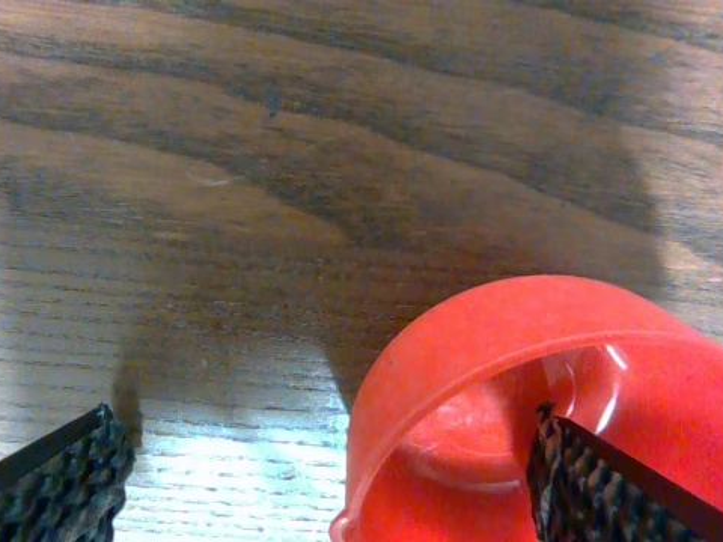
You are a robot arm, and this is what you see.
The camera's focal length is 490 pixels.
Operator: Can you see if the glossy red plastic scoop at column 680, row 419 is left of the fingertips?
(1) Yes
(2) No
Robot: (2) No
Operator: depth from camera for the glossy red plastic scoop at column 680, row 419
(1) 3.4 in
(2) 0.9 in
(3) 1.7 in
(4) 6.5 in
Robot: (1) 3.4 in
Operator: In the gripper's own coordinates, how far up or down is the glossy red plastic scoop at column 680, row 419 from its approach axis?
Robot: 0.4 in up
